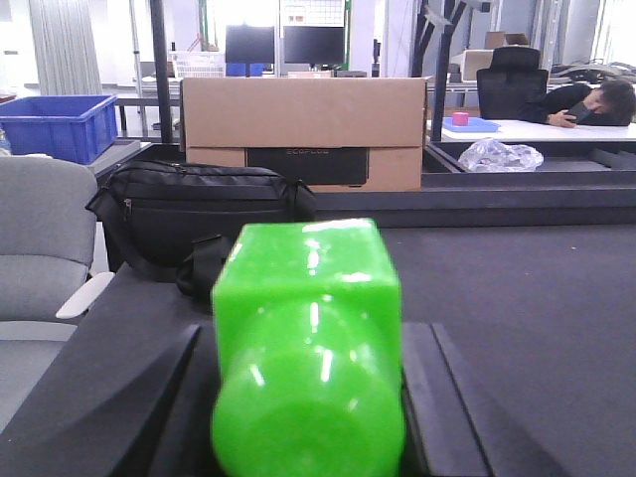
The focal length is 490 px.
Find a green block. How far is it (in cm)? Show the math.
Pixel: (306, 297)
Edge pixels: (217, 347), (400, 347)
Size in the image = 400 - 217 = 183 px
True size ~ 3.3 cm
Distance = focal length * true size / size in the image = 490 * 3.3 / 183 = 8.8 cm
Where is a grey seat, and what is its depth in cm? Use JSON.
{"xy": [39, 249], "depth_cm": 116.8}
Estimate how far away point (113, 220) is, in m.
0.756
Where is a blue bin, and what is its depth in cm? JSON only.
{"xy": [56, 125], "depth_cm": 141.6}
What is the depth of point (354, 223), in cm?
11.4
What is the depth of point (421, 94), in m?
0.929
